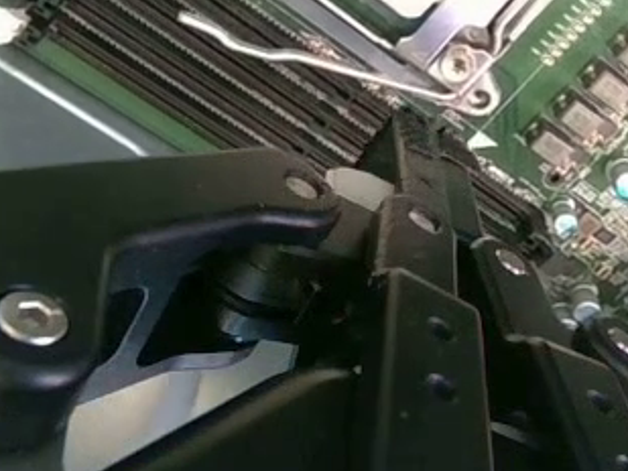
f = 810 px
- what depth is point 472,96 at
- 20.6 centimetres
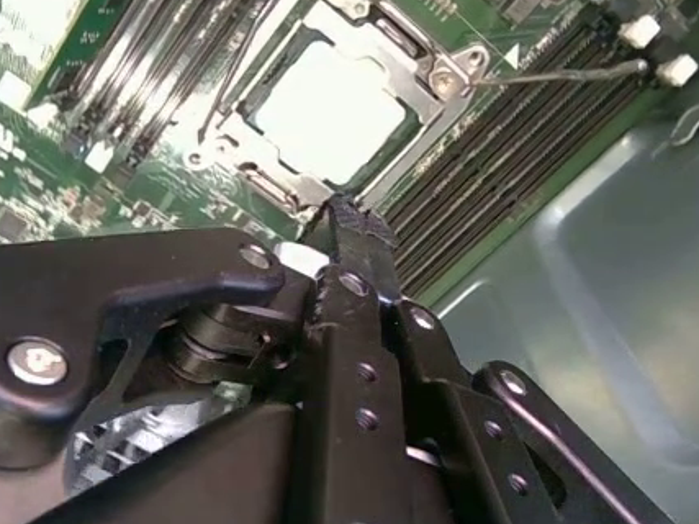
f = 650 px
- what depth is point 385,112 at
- 23.4 centimetres
